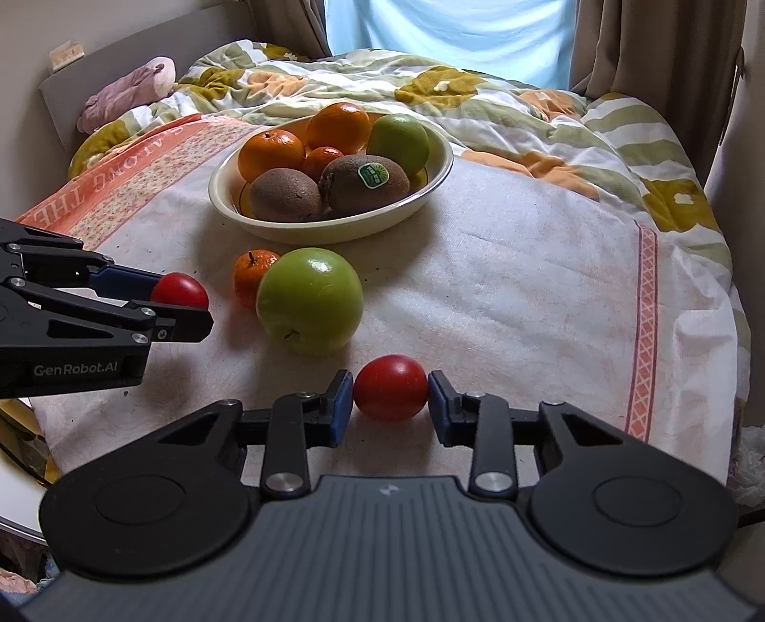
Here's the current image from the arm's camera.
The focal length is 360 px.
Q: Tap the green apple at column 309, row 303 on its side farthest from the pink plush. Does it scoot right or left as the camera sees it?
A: Left
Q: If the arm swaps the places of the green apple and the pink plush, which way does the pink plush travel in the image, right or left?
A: Right
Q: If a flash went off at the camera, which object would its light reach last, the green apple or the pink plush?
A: The pink plush
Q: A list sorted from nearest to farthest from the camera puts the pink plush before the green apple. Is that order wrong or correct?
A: Wrong
